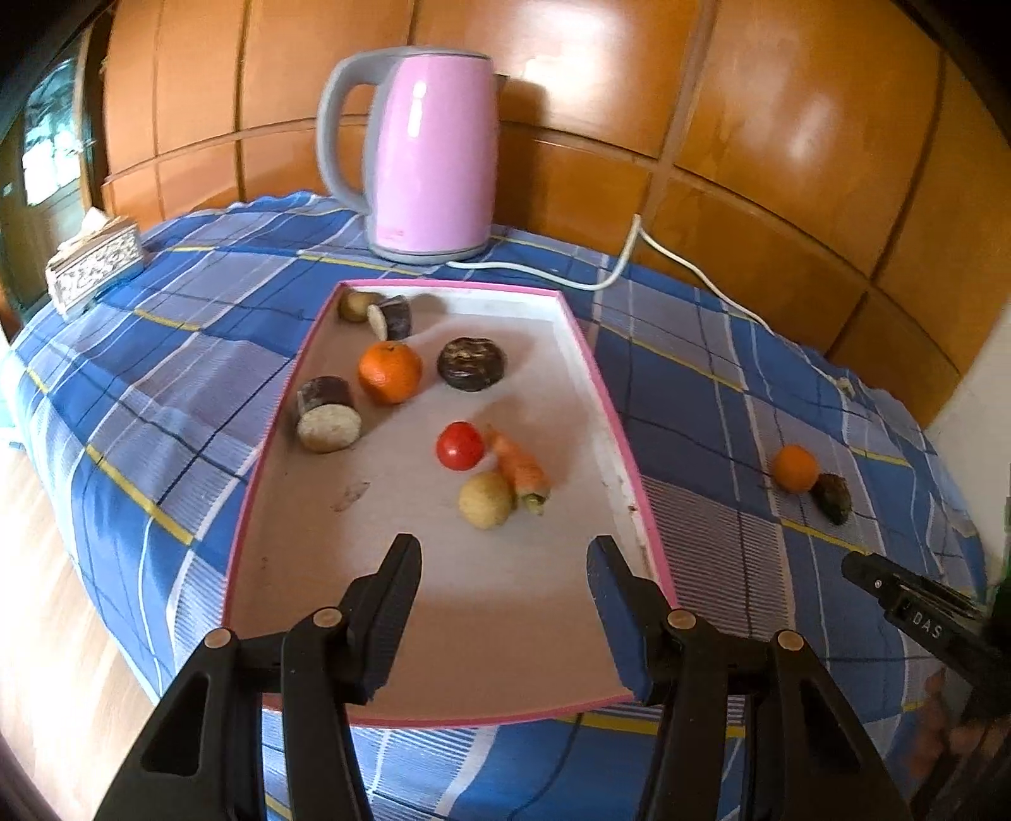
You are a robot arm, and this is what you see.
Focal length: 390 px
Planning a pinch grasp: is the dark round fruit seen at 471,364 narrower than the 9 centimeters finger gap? yes
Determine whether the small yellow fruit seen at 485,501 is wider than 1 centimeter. yes
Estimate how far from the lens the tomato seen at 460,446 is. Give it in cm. It's about 19.5 centimeters away.
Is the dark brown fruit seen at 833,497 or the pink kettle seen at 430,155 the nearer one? That would be the dark brown fruit.
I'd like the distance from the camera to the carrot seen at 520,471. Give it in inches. Depth: 7.5 inches.
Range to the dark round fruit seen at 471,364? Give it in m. Roughly 0.237 meters from the viewpoint.
